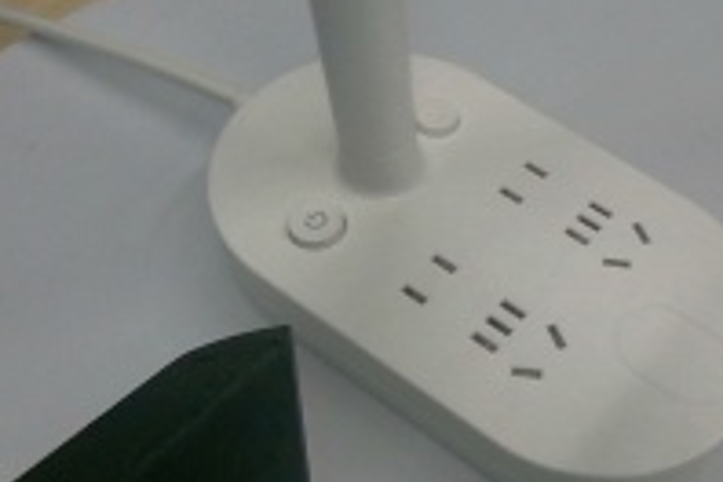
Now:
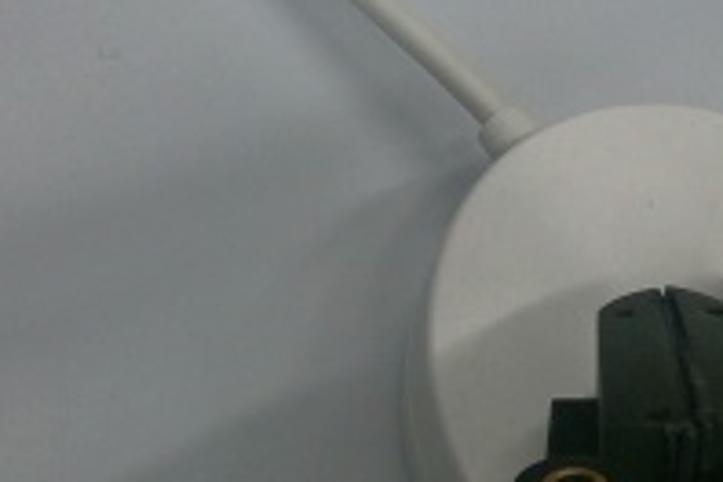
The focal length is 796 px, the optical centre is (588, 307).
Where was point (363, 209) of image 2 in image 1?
[188, 176]
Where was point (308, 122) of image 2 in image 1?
[144, 142]
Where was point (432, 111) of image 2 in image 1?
[215, 111]
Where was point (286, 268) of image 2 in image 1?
[154, 218]
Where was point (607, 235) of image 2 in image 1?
[293, 133]
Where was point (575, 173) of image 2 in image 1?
[270, 109]
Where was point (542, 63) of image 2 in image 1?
[277, 60]
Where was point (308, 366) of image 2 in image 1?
[180, 260]
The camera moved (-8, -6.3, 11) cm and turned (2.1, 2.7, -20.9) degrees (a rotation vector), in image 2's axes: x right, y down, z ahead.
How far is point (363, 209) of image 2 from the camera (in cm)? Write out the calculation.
In image 1: (188, 176)
Lens distortion: small
With the camera's turn undone = (188, 176) rotated by (-2.1, -2.7, 20.9) degrees = (214, 60)
Shift in x = 214 - 363 = -149 px
Pixels from centre = 214 - 588 = -374 px
Depth = (focal length · move right - pixels from centre · move ahead) / shift = (796 · (-8) - (-374) · 11) / (-149) = (-6368 - (-4114)) / (-149) = -2254 / (-149) = 15.1 cm
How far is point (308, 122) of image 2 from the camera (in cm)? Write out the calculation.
In image 1: (144, 142)
Lens distortion: small
With the camera's turn undone = (144, 142) rotated by (-2.1, -2.7, 20.9) degrees = (185, 12)
Shift in x = 185 - 308 = -123 px
Pixels from centre = 185 - 588 = -403 px
Depth = (focal length · move right - pixels from centre · move ahead) / shift = (796 · (-8) - (-403) · 11) / (-123) = (-6368 - (-4433)) / (-123) = -1935 / (-123) = 15.7 cm
